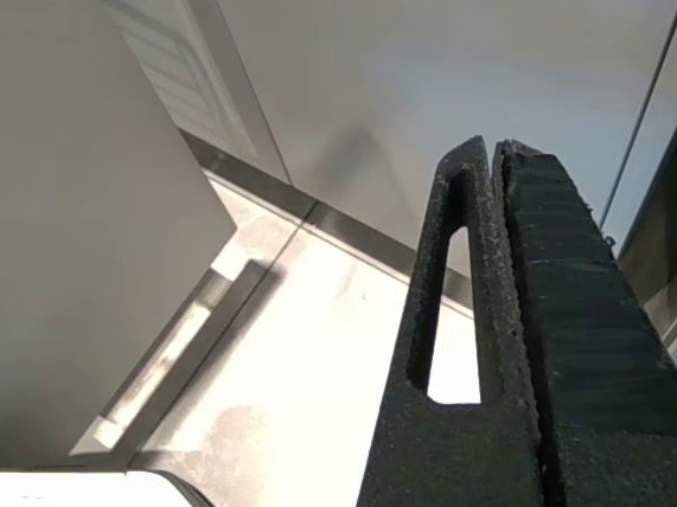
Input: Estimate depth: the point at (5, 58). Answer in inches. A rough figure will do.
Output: 18 inches
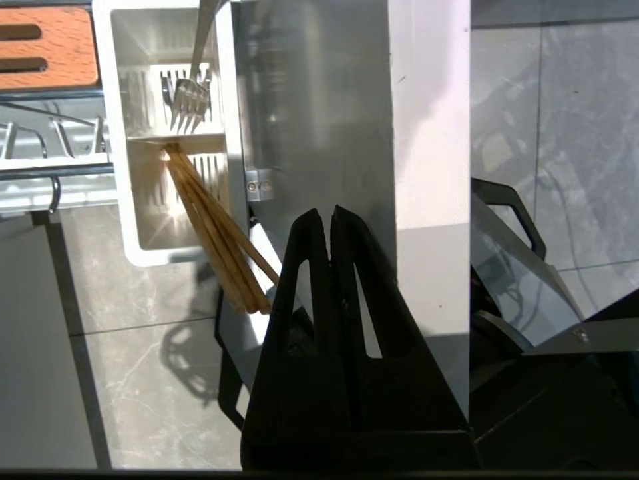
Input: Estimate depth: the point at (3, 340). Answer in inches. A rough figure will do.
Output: 21 inches
